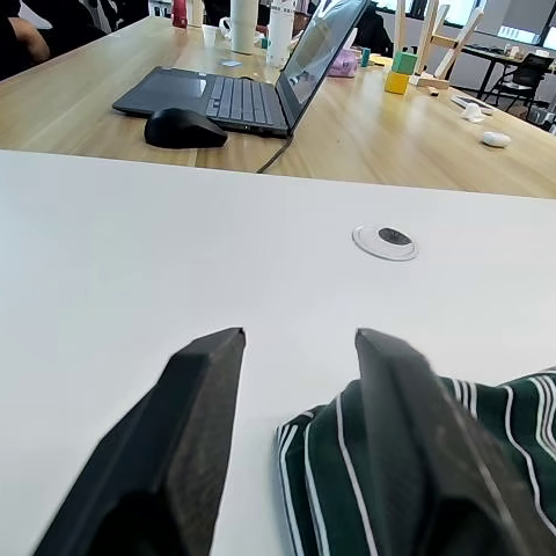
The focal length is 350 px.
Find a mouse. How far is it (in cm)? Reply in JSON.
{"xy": [173, 127], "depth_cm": 41.9}
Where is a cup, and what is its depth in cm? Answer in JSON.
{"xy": [240, 23], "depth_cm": 89.5}
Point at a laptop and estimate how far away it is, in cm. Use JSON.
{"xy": [246, 104], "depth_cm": 56.3}
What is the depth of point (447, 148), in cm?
59.5
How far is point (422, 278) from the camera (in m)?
0.281
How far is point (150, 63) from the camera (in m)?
0.776
